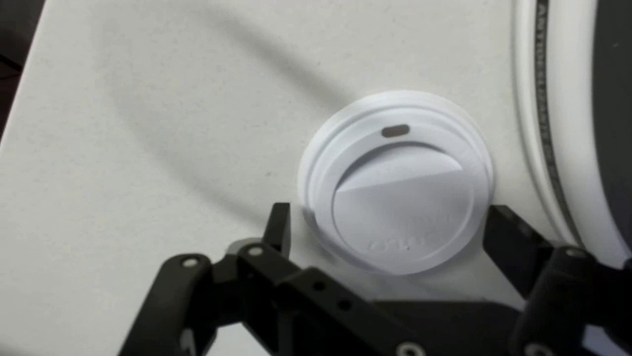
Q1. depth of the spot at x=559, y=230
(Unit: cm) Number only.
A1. 17.0

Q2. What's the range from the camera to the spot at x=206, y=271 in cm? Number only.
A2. 10.4

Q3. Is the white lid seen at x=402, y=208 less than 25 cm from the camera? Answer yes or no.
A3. Yes

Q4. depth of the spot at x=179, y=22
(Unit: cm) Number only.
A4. 13.7

